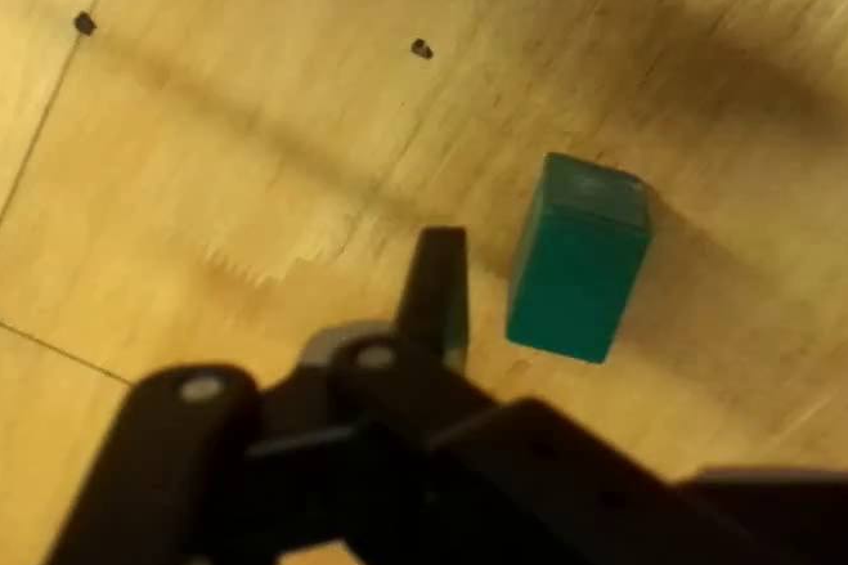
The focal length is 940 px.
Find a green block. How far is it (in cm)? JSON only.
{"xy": [584, 241], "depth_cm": 22.1}
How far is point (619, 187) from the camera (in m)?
0.241
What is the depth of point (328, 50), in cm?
24.3
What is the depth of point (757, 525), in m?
0.089
